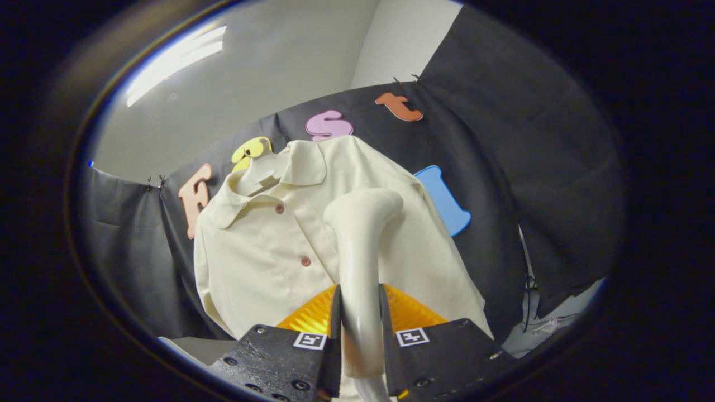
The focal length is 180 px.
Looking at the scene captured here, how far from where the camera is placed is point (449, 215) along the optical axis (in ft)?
1.918

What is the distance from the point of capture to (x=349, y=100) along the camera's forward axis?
0.831m

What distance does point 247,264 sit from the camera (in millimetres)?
226

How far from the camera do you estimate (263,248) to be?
23.7 cm

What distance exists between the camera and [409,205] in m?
0.266

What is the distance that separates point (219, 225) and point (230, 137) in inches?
30.86

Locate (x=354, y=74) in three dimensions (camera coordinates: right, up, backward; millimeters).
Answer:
(-89, 2116, -1863)

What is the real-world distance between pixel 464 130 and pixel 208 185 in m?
1.214

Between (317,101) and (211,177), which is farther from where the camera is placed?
(317,101)

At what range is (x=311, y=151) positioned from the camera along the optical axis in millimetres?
314

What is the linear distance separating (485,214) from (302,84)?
2417mm

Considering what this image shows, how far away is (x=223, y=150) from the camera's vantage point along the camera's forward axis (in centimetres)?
67.5

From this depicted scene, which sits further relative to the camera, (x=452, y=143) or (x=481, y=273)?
(x=452, y=143)

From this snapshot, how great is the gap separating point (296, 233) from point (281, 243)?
0.095 ft

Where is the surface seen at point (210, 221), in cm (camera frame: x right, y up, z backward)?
(-27.9, -2.9, -25.4)

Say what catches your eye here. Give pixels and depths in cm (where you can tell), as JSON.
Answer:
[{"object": "thin dark cable", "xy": [528, 310]}, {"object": "garment steamer", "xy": [361, 262], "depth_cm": 13.9}, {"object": "cream shirt", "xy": [313, 233], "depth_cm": 25.1}, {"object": "pale hanger", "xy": [262, 173]}, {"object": "long strip light", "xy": [176, 58]}]

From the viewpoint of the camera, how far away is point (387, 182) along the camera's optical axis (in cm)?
28.8
